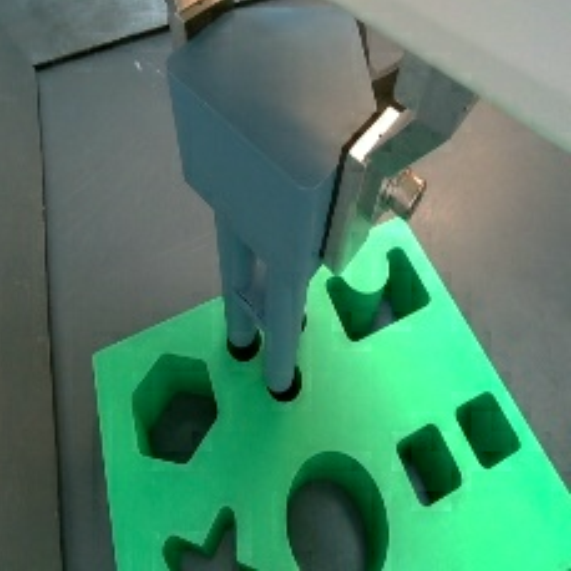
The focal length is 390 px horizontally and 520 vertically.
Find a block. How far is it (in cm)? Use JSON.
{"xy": [402, 407], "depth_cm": 22.8}
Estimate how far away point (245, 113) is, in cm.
12.5
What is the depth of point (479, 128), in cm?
40.1
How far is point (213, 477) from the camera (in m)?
0.215
